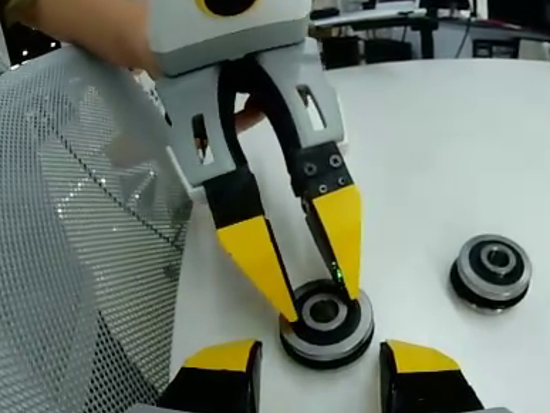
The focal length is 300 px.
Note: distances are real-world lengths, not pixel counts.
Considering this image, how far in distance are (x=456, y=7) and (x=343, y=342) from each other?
2472mm

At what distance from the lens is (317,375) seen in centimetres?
11.8

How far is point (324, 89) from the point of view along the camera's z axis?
0.132 meters

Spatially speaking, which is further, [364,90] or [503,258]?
[364,90]

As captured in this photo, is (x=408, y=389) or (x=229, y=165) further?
(x=229, y=165)

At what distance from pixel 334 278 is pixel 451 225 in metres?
0.097

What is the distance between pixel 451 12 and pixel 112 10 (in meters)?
2.349

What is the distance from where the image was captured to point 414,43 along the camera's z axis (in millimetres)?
1633

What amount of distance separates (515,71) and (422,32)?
271 millimetres

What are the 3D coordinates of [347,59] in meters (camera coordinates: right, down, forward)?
(0.663, -1.417, 2.585)

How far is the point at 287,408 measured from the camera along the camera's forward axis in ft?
0.356

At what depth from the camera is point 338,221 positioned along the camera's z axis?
0.392ft

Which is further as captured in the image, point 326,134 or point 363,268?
point 363,268

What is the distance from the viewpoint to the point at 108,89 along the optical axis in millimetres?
241

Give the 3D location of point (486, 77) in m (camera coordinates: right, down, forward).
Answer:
(0.367, -0.229, 0.399)

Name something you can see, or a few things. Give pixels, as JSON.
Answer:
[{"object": "dark ring", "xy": [363, 331]}]

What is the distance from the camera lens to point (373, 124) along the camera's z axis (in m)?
0.303

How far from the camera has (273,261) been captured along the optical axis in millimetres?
116
